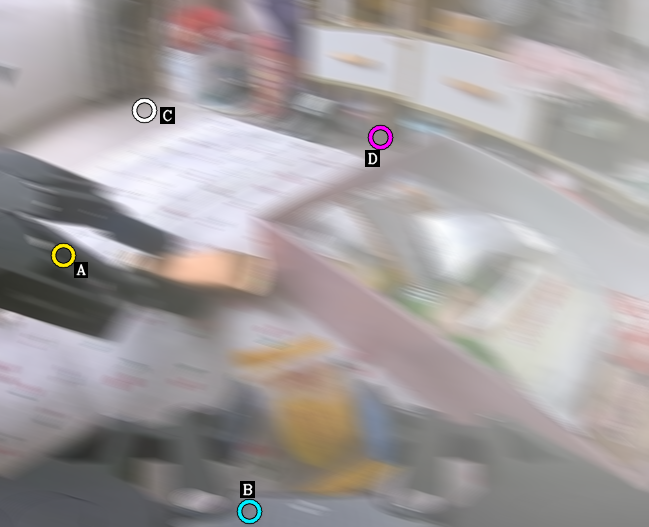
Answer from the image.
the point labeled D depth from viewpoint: 1176 mm.
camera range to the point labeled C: 1740 mm.
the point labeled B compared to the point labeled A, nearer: The point labeled B.
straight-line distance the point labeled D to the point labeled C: 1356 mm.
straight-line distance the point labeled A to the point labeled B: 136 mm.
